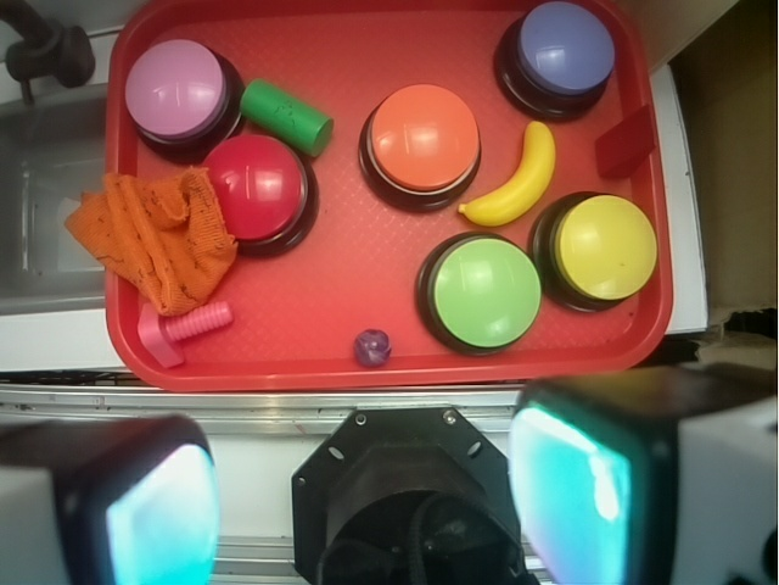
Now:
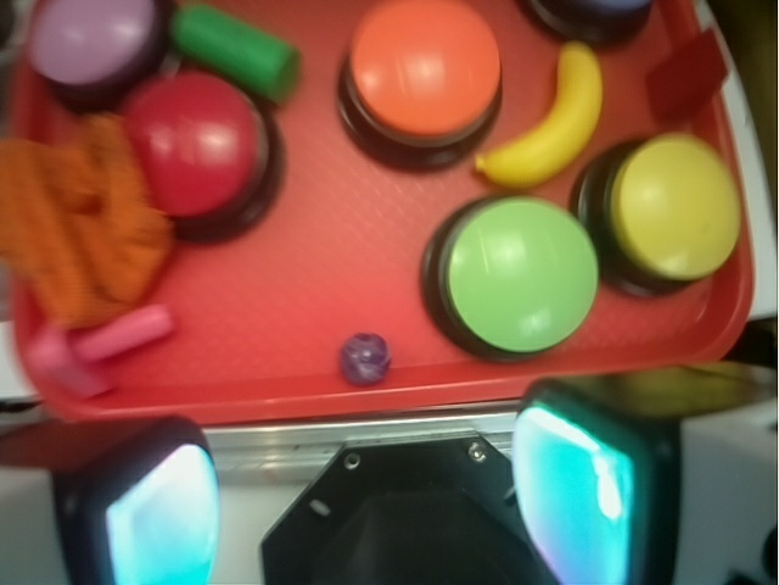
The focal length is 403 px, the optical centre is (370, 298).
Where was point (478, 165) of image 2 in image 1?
[461, 209]
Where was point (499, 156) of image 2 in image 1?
[476, 203]
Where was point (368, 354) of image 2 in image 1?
[375, 344]
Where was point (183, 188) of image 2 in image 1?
[249, 220]
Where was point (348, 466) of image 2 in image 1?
[358, 423]
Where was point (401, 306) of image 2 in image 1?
[399, 311]
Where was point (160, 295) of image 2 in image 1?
[222, 295]
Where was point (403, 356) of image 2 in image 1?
[400, 347]
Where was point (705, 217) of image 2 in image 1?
[624, 256]
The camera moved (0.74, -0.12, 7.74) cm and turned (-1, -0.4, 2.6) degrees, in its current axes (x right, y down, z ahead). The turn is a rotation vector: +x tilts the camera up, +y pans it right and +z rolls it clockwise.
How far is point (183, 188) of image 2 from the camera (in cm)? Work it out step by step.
Match in image 1: (249, 220)
Lens distortion: small
With the camera's turn undone = (249, 220) rotated by (1, 0.4, -2.6) degrees = (248, 218)
Parallax in x = 248 - 183 = 65 px
Pixels from centre = 248 - 370 = -122 px
Depth = (focal length × move right - pixels from centre × move ahead) / parallax = (403 × 0.74 - (-122) × 7.74) / 65 = (298.22 - (-944.28)) / 65 = 1242.5 / 65 = 19.1 cm
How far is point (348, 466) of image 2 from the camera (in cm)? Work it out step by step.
Match in image 1: (358, 423)
Lens distortion: small
With the camera's turn undone = (358, 423) rotated by (1, 0.4, -2.6) degrees = (366, 416)
Parallax in y = 416 - 466 = -50 px
Pixels from centre = 416 - 298 = 118 px
Depth = (focal length × move down - pixels from centre × move ahead) / parallax = (403 × (-0.12) - 118 × 7.74) / (-50) = (-48.36 - 913.32) / (-50) = -961.68 / (-50) = 19.2 cm
